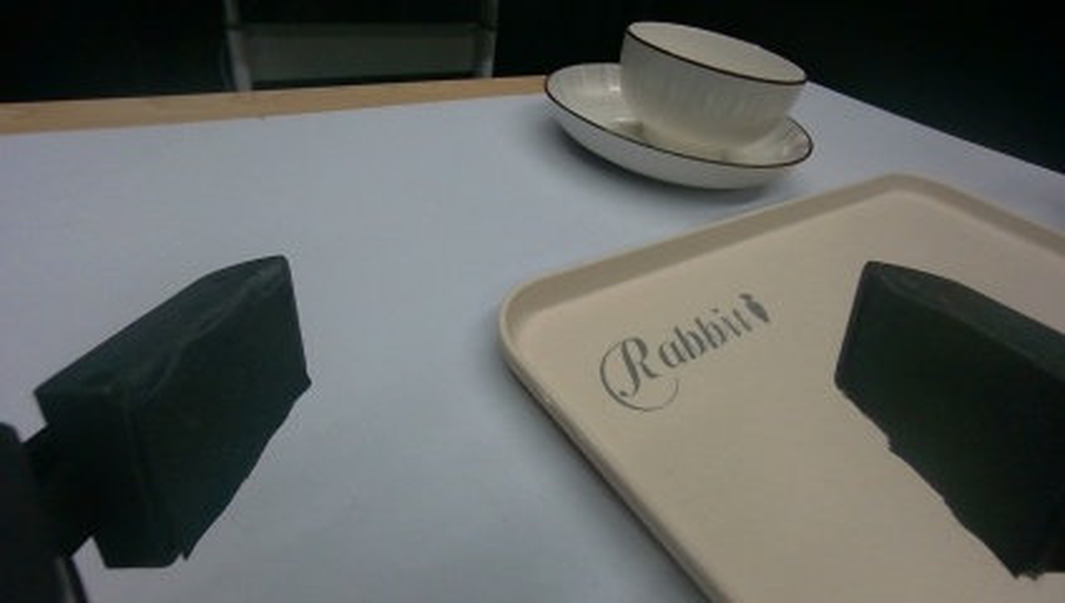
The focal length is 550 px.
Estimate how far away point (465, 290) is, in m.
0.22
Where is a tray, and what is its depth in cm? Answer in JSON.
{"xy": [757, 471], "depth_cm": 17.4}
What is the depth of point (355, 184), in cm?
27.8
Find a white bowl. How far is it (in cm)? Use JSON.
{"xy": [712, 91], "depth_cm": 30.4}
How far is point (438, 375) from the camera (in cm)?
18.5
